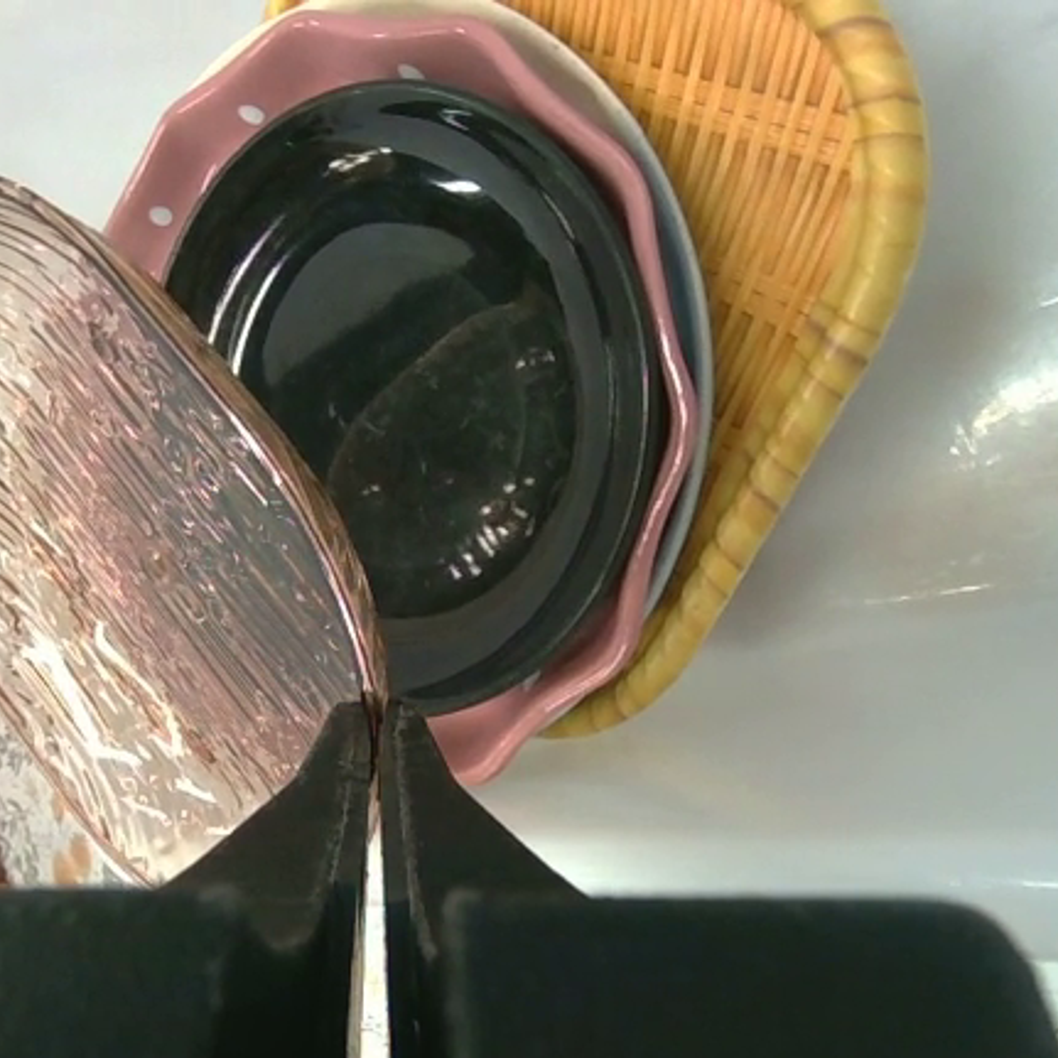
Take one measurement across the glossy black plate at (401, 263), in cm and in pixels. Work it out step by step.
True size ≈ 13.6 cm
Edges: (306, 103), (590, 607)
Apparent size = √((590 − 306)² + (607 − 103)²) = 579 px
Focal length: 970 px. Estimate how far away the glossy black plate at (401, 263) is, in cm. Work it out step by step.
Distance from the camera = focal length × true size / apparent size = 970 × 13.6 / 579 = 22.8 cm
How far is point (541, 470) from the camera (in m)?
0.217
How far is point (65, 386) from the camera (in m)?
0.175
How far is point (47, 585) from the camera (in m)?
0.203
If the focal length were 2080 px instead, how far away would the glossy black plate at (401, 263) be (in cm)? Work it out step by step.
Distance from the camera = focal length × true size / apparent size = 2080 × 13.6 / 579 = 48.9 cm
